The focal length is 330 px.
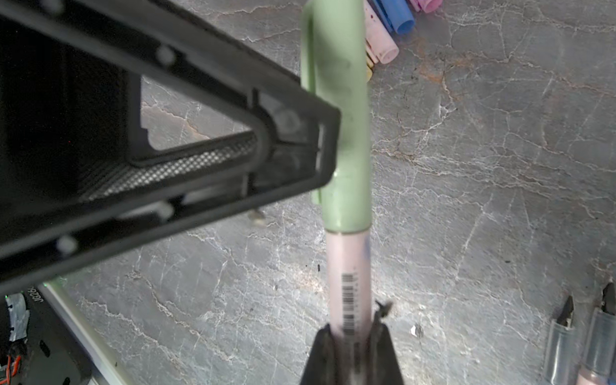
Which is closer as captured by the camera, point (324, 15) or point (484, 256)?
point (324, 15)

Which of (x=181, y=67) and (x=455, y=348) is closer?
(x=181, y=67)

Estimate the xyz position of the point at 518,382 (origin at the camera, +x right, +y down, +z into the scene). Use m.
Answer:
(0.110, 0.093, 0.174)

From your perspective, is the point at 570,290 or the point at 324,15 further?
the point at 570,290

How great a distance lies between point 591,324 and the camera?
0.157 meters

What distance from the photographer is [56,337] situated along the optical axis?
31.1cm

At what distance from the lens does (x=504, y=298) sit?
0.176 meters

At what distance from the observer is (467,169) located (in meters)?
0.184

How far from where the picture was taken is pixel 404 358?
199 mm

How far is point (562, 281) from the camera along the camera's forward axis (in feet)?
0.540

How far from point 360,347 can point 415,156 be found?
13.5cm

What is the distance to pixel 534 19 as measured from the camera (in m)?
0.168

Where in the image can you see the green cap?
(338, 102)

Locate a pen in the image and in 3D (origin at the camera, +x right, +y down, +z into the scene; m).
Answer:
(348, 278), at (0.011, 0.019, 0.084)

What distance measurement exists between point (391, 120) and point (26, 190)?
17.3cm

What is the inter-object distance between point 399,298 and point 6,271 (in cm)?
17.6

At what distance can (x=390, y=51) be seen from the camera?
19.5cm

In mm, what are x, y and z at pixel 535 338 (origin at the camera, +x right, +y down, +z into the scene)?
(119, 71, 170)

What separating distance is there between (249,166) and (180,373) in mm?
248
